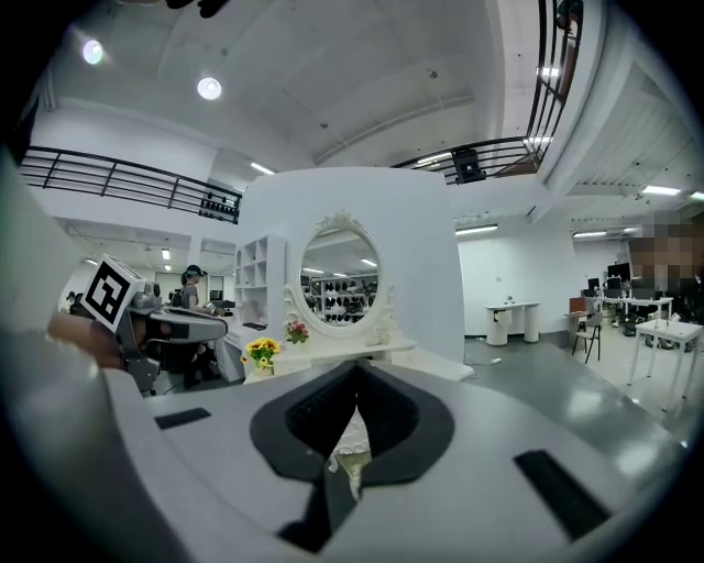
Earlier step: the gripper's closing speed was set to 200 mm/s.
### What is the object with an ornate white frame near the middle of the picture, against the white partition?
An oval mirror

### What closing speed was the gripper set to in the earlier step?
The gripper's closing speed was set to 200 mm/s.

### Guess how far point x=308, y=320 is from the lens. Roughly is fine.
0.8 meters.

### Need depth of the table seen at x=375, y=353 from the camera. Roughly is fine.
0.8 meters.

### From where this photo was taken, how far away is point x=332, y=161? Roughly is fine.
5.0 meters.

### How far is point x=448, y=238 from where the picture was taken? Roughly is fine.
1.1 meters.

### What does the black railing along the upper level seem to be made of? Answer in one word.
Metal

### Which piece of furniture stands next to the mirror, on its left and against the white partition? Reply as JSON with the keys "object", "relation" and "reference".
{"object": "white shelf unit", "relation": "next to", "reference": "mirror"}

